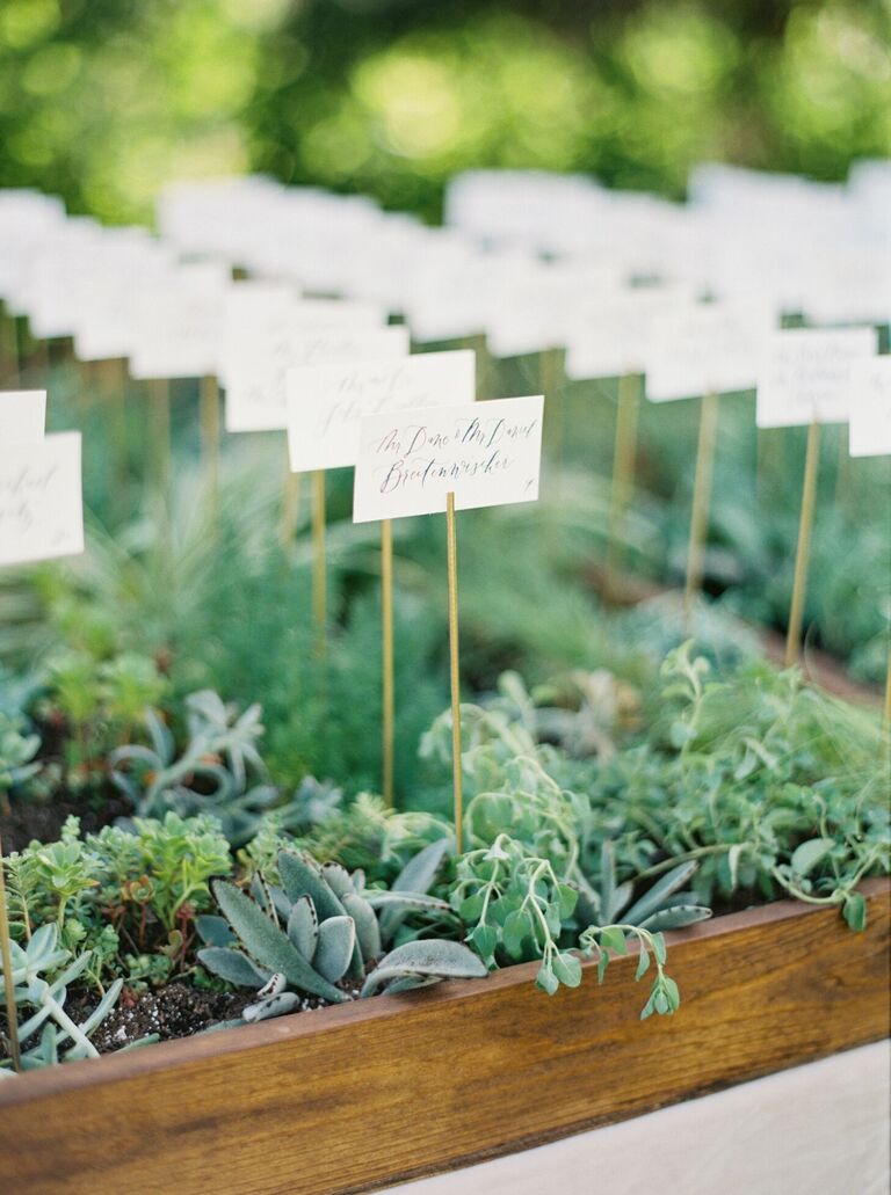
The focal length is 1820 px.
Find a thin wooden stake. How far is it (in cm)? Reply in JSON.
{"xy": [454, 657], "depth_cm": 82.8}
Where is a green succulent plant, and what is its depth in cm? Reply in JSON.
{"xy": [330, 933], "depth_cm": 81.4}
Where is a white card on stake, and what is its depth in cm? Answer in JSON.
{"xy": [449, 459], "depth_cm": 83.8}
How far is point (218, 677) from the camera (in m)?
1.058
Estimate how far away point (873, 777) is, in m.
0.916
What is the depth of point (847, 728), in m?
0.961
